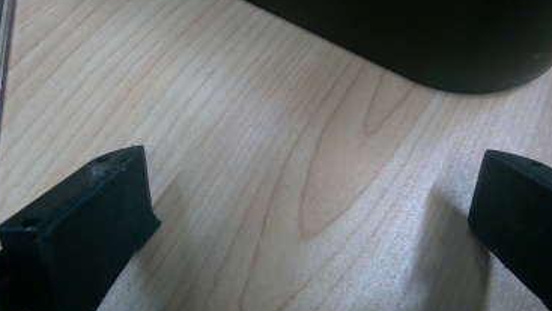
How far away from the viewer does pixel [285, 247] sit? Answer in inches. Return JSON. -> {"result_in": 3.6}
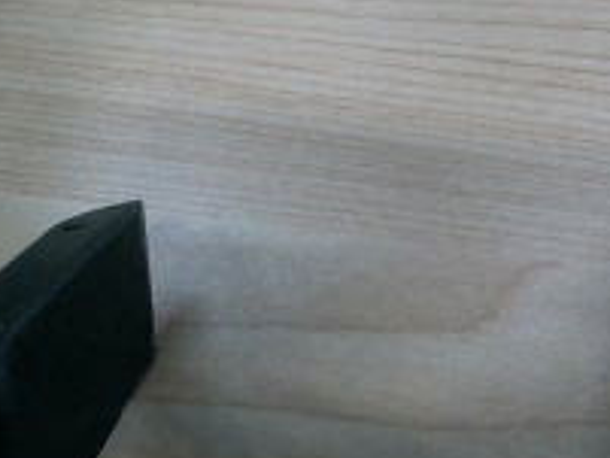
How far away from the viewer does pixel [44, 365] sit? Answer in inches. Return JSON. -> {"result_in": 2.6}
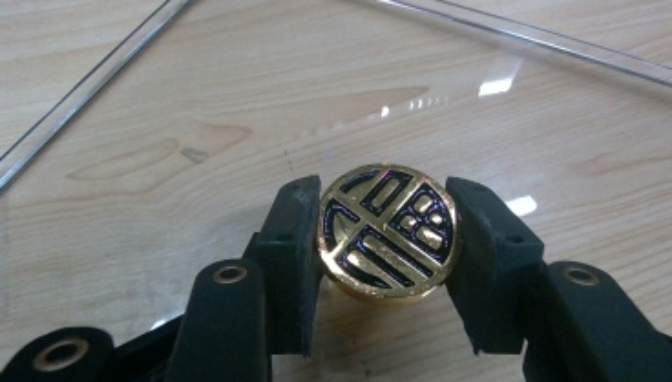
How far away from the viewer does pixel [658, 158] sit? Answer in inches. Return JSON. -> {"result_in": 5.8}
